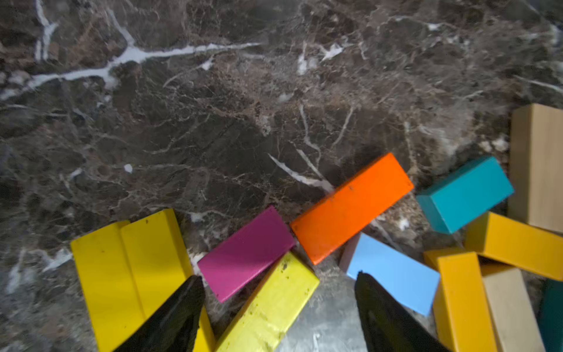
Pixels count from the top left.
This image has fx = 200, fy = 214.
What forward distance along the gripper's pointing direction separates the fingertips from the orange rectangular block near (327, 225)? 4.2 cm.
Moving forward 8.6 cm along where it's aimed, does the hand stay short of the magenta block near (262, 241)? No.
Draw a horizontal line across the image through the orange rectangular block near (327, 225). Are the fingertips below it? Yes.
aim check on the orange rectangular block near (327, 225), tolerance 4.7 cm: Yes.
